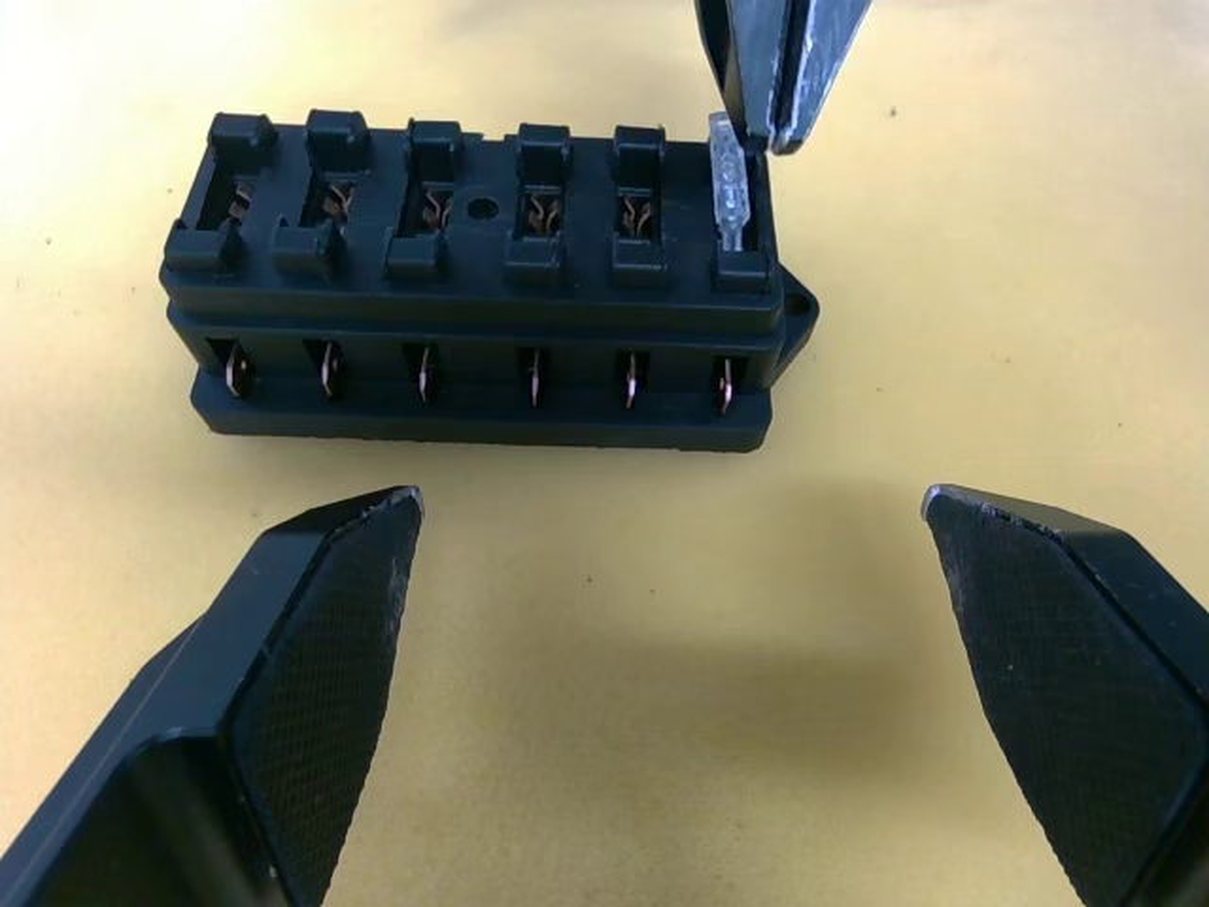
1. how long is the black fuse box near [425, 282] actually, not in the image
10.1cm.
2. Quick check: width of the black fuse box near [425, 282]?
4.7cm.
